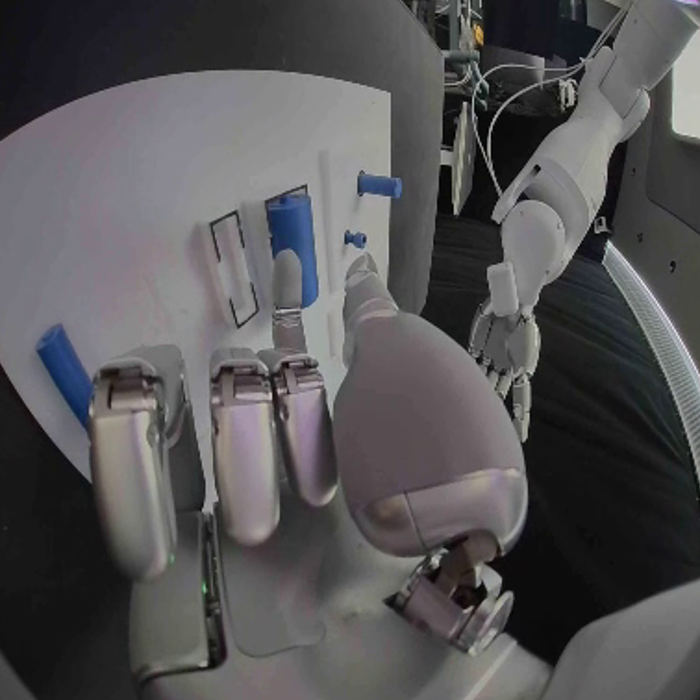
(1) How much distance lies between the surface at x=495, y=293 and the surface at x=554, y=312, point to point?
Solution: Around 154.0 cm, point to point.
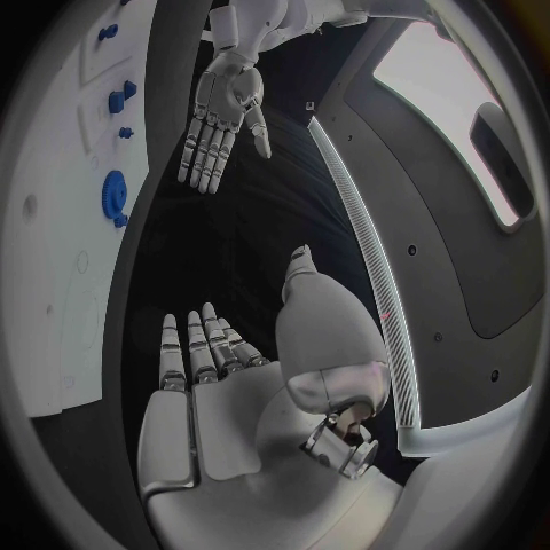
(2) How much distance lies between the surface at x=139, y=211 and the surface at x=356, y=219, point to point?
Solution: Around 172.2 cm, point to point.
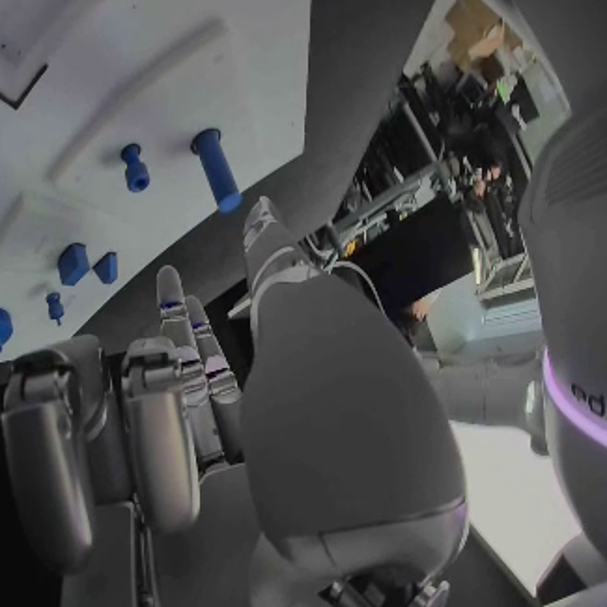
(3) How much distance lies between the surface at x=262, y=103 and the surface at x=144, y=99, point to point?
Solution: Around 8.5 cm, point to point.
